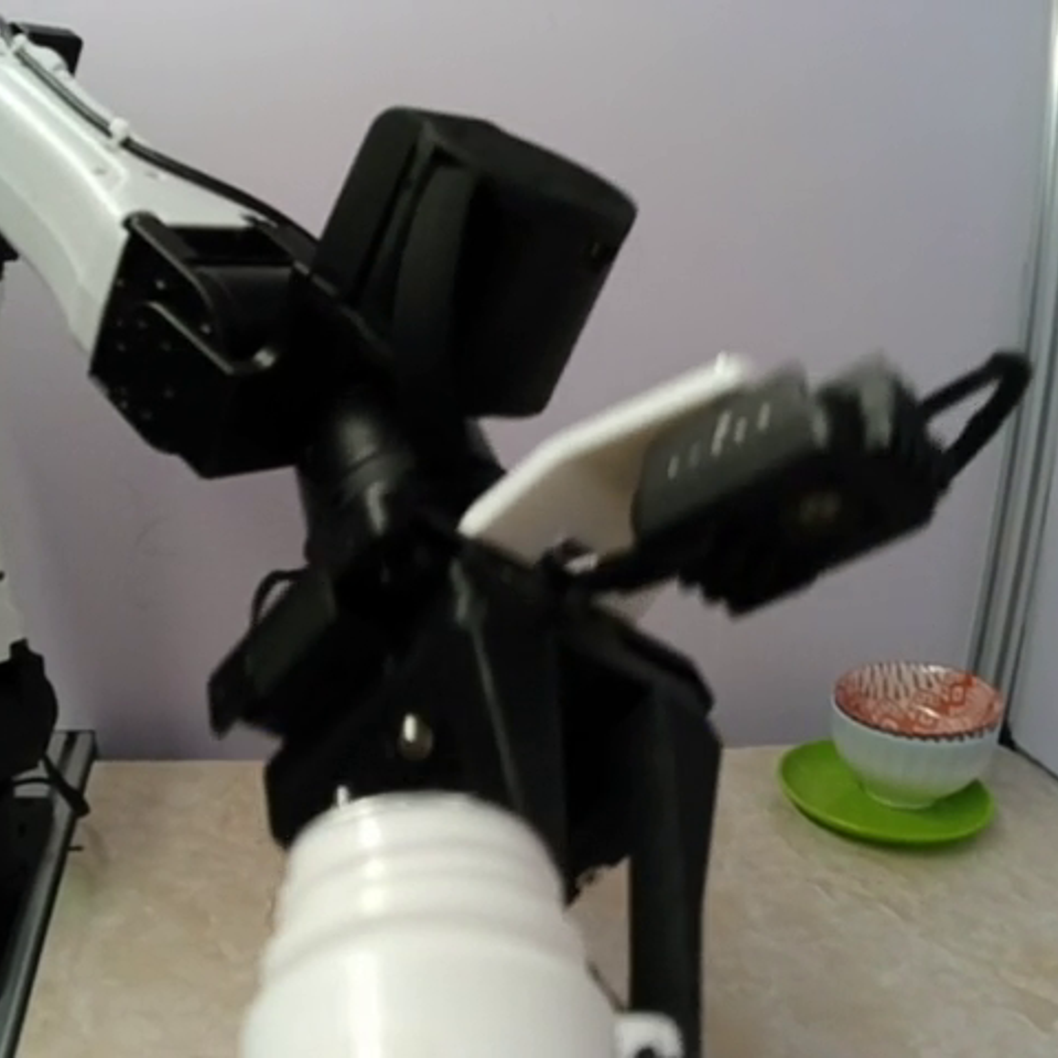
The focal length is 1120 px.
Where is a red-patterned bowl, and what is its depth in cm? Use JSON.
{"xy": [911, 699], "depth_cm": 77.8}
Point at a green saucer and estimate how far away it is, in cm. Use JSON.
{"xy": [818, 783], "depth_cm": 76.1}
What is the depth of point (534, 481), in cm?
22.1
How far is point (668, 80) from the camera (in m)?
0.748
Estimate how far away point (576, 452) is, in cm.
21.7
